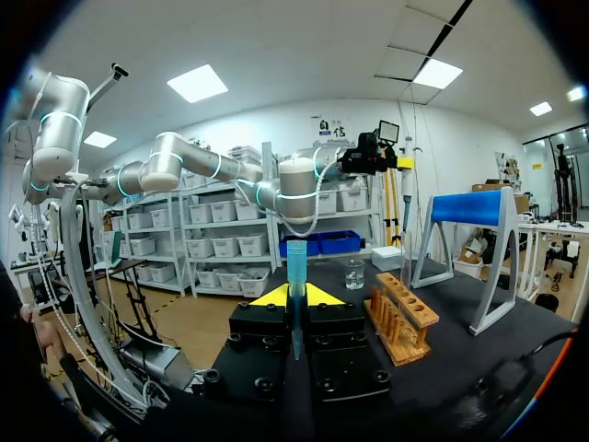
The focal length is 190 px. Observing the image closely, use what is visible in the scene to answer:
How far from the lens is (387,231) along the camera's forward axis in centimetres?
183.2

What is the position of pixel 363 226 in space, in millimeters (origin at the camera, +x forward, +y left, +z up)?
(2496, -861, -158)

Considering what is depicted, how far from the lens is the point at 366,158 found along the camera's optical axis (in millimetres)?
449

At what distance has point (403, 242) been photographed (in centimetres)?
30.7

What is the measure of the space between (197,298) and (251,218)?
4.251 feet

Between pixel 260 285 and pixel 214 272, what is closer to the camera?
pixel 260 285

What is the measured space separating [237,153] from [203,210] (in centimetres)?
80.2

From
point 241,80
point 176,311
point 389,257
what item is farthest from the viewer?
point 241,80

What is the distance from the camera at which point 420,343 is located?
0.219 metres

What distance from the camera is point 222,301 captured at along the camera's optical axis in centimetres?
205.1

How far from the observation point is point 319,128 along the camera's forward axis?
252.5cm

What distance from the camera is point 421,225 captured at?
241.5 centimetres

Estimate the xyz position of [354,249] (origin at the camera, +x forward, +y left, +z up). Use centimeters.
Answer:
(192.7, -57.9, -35.0)

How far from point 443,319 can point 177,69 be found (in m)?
2.654

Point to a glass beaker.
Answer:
(354, 273)

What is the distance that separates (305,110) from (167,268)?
3141 millimetres

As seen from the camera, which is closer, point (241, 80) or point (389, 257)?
point (389, 257)

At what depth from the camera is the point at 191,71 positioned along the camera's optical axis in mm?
1424
